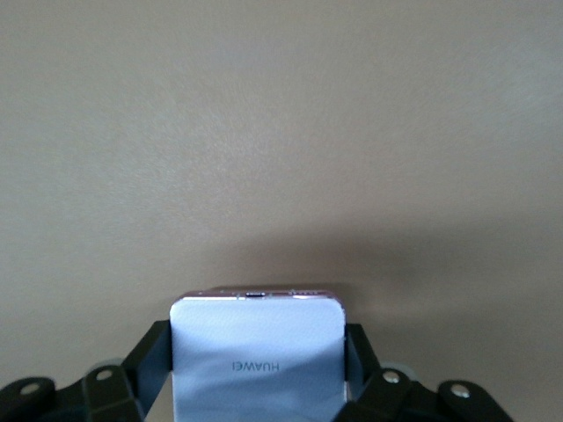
Operator: Depth estimate for the pale lilac-white flip phone @ x=255, y=338, please.
Robot: The depth is 5.7 inches.
Operator: Pick the farther one: the point at x=450, y=404 or the point at x=331, y=134.
Robot: It would be the point at x=331, y=134.
Operator: Report the point-to-point distance between the pale lilac-white flip phone @ x=255, y=338 and the point at x=439, y=178.
Robot: About 4.6 inches apart.
Operator: Do you think the point at x=208, y=345 or the point at x=463, y=396 is closer to the camera?
Robot: That would be the point at x=463, y=396.
Operator: Work out how far the point at x=470, y=50 is from the camera's viewpoint.
Robot: Its depth is about 6.6 inches.
